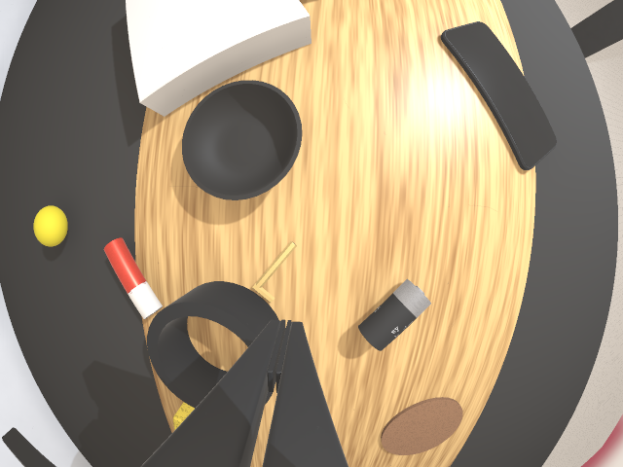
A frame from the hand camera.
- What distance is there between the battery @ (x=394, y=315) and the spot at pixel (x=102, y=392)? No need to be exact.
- roughly 37 cm
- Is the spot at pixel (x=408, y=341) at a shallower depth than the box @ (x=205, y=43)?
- No.
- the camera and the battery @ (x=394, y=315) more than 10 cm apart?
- Yes.
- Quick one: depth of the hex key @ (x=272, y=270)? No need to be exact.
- I'd estimate 18 cm.
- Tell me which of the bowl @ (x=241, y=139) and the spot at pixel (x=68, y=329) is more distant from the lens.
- The spot at pixel (x=68, y=329), I'd say.
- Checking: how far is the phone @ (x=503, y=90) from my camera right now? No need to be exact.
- The phone @ (x=503, y=90) sits about 16 cm away.
